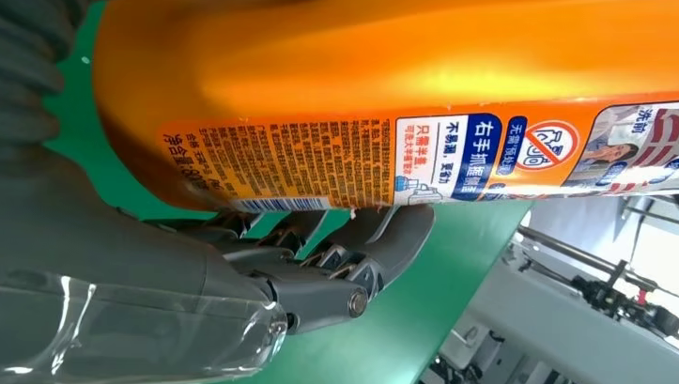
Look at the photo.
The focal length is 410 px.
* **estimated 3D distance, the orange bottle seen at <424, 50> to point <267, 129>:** 4.2 centimeters
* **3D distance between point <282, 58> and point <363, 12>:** 2.1 centimeters
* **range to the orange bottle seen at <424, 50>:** 9.1 centimeters
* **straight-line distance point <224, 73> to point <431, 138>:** 5.3 centimeters
